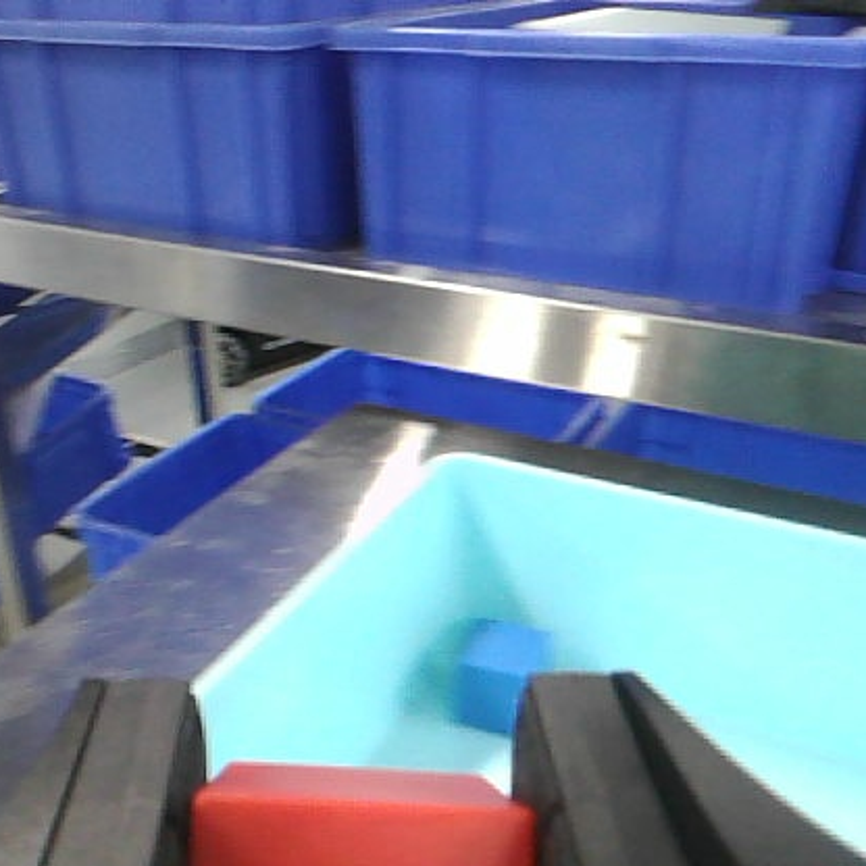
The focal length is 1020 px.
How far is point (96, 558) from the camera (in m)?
1.126
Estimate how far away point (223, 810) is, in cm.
9.8
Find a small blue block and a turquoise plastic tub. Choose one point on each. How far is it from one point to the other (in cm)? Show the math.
Small blue block: pixel (504, 654), depth ≈ 43.6 cm
Turquoise plastic tub: pixel (846, 660), depth ≈ 40.9 cm
Offset in the image plane ≈ 13.1 cm
Depth offset = 43.6 - 40.9 = 2.7 cm
Distance = √(offset in the image plane² + depth offset²) = √(13.1² + 2.7²) = 13.4 cm
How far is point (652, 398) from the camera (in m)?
0.649
